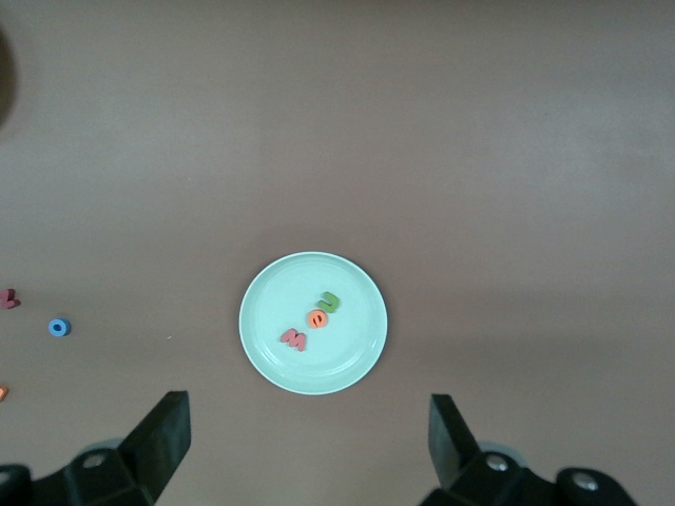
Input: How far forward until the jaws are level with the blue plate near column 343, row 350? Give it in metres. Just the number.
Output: 0.397
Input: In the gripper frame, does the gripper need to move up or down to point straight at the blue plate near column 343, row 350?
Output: down
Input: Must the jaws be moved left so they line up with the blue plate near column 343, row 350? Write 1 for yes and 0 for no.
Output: 0
